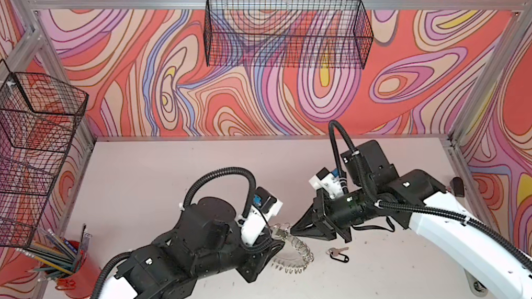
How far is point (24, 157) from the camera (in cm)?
94.3
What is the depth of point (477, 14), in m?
0.982
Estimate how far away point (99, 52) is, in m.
1.049
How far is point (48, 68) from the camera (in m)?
1.037
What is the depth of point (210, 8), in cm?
91.3
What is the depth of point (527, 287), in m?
0.444
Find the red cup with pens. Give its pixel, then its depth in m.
(56, 255), 0.852 m
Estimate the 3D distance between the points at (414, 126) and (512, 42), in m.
0.358
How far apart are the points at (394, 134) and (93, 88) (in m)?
0.964
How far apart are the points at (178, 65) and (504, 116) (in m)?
0.923
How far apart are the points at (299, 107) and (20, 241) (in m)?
0.830
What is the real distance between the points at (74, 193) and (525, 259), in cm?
110.3
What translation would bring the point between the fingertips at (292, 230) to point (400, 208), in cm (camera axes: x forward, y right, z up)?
-18.3, 14.4, 6.0
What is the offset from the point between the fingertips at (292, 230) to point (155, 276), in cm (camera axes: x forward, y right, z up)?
-25.9, -19.7, -2.1
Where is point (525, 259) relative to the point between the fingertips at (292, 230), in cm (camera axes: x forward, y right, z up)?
-27.8, 26.3, 0.6
